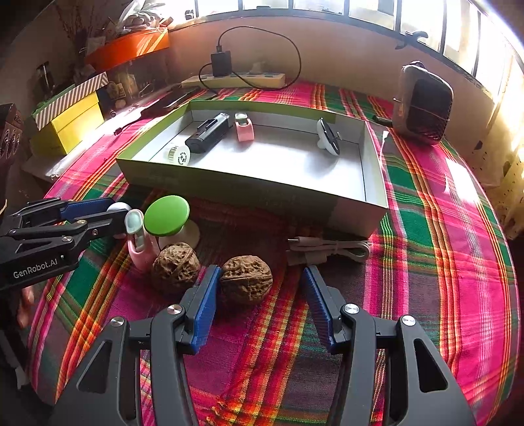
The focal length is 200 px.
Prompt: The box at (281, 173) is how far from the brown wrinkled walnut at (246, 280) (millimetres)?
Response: around 115 mm

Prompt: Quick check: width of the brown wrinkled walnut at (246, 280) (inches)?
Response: around 1.1 in

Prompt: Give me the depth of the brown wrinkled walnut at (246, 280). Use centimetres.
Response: around 10.3 cm

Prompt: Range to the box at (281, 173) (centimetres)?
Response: around 18.6 cm

